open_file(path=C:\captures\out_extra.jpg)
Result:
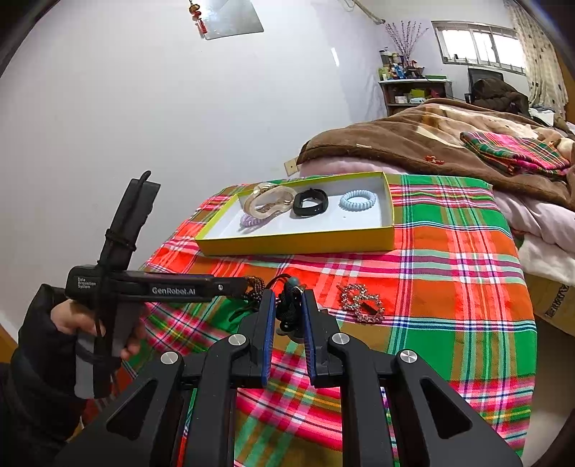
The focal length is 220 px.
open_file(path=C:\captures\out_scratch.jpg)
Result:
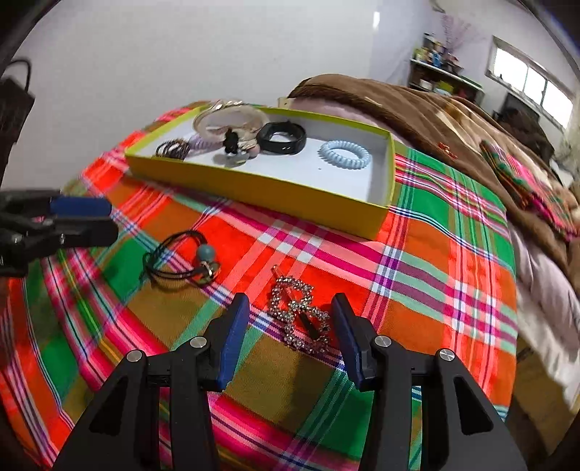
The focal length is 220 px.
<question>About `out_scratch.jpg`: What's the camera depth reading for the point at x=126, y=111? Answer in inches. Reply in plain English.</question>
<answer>It's roughly 23.5 in from the lens.</answer>
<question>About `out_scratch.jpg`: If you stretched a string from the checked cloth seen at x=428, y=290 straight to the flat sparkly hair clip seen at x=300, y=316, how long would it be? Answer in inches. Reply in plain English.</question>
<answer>That's roughly 3.6 in.</answer>
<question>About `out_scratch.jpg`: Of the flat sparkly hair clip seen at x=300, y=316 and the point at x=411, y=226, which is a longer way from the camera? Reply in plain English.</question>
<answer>The point at x=411, y=226 is farther.</answer>
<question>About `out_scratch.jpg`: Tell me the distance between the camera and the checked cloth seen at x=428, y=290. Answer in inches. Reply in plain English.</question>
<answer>Estimated at 5.1 in.</answer>
